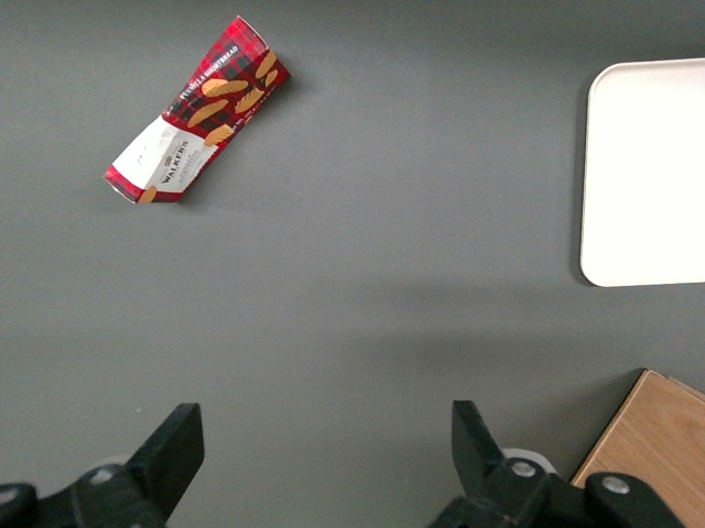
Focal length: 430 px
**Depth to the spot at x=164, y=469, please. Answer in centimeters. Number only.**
11.9

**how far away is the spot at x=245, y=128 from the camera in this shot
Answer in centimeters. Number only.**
51.4

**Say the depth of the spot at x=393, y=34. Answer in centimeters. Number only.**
49.1

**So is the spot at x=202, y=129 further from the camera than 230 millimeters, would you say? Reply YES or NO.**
YES

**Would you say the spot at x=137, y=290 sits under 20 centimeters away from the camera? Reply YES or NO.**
NO

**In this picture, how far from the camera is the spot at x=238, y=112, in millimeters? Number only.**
480

